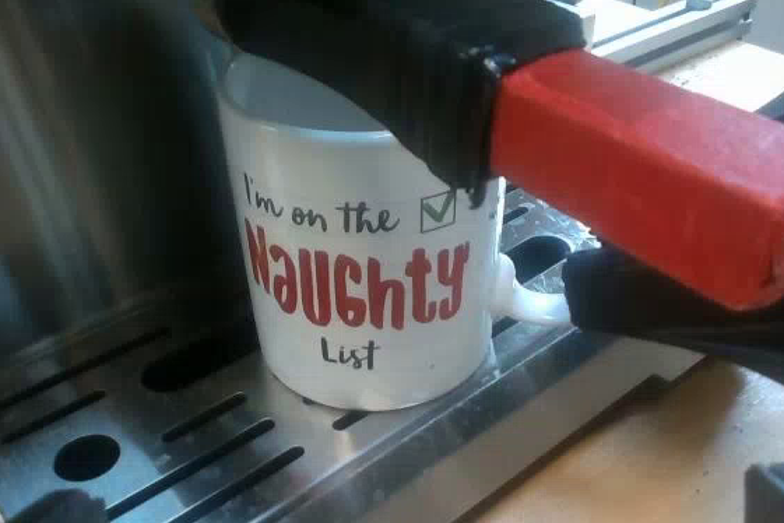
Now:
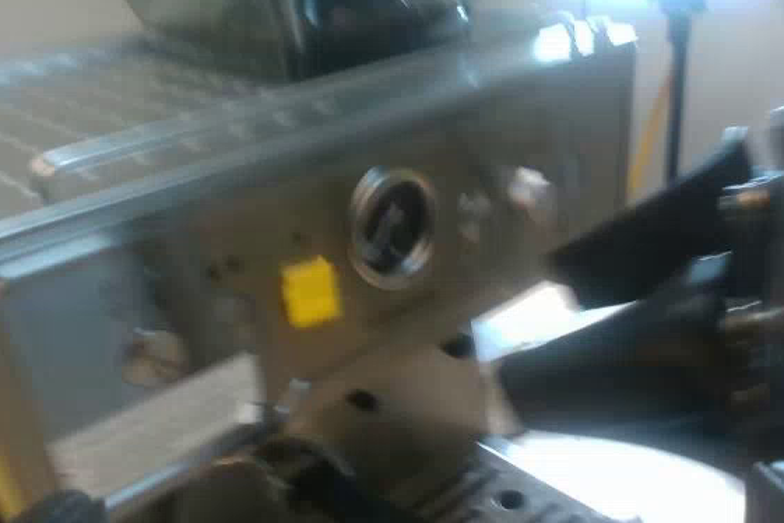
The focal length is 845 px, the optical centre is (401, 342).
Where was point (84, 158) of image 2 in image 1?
out of view
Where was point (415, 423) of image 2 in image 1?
hidden
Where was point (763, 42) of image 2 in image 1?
out of view
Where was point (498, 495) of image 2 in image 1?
hidden
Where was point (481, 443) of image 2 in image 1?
hidden
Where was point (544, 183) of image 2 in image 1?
out of view
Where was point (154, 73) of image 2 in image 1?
out of view
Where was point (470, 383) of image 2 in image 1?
hidden
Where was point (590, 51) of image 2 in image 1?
out of view
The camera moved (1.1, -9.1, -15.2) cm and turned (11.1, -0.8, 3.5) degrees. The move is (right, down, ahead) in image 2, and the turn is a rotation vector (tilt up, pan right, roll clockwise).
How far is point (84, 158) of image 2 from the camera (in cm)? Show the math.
In image 1: out of view, so can't triangulate
Depth by eye ≈ 24.1 cm
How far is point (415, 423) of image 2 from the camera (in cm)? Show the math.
In image 1: hidden, so can't triangulate
Depth by eye ≈ 54.0 cm
